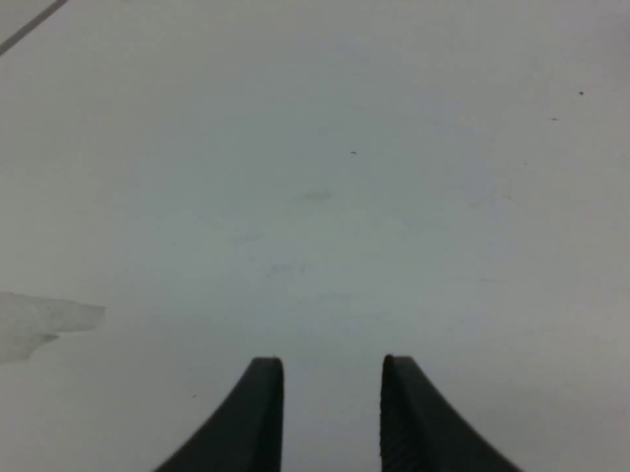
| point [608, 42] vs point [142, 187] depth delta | 178 millimetres. |
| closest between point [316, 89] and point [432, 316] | Point [432, 316]. |
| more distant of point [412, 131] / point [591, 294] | Point [412, 131]. |
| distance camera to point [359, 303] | 287 millimetres. |
